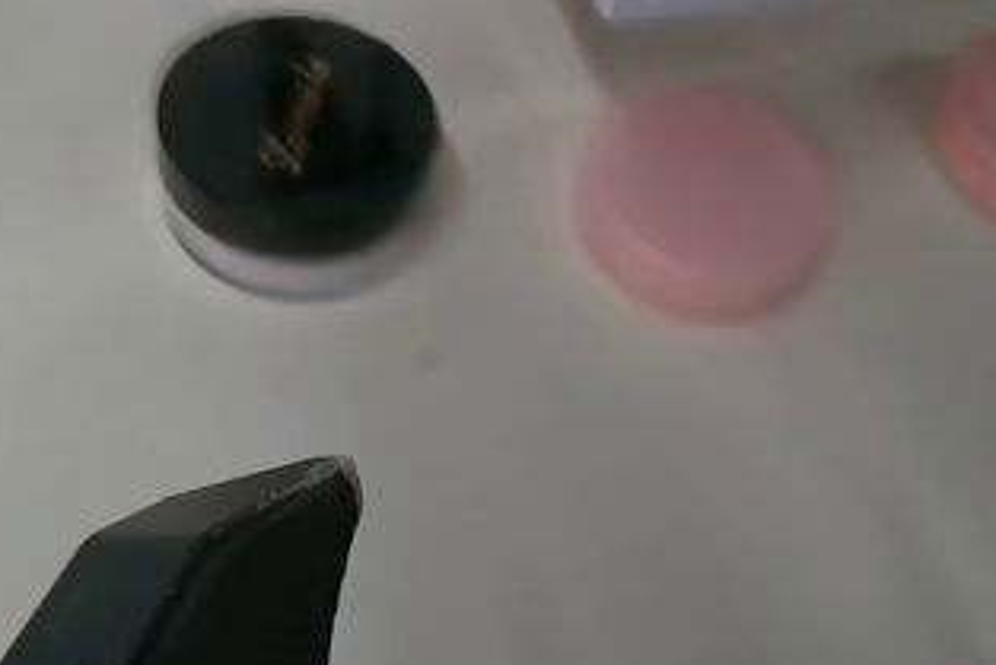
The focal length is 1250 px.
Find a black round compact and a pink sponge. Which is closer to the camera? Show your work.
Black round compact: pixel (294, 119), depth ≈ 23.7 cm
Pink sponge: pixel (704, 205), depth ≈ 27.0 cm
Depths: 23.7 < 27.0
Closer: black round compact
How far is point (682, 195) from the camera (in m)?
0.270
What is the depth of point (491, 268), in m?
0.262
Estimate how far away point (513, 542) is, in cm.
23.3
